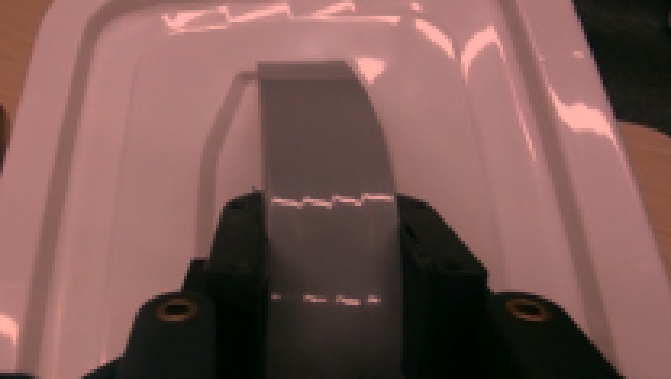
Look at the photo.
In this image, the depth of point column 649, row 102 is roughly 134.5 cm.
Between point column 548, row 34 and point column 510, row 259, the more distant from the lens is point column 548, row 34.
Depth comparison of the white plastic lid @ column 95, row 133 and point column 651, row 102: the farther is point column 651, row 102.
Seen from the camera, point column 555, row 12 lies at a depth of 15.4 cm.
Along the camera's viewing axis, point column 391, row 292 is 8.4 cm out.
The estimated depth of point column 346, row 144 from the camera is 9.4 cm.
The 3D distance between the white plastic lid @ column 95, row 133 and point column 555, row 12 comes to 14.7 cm.
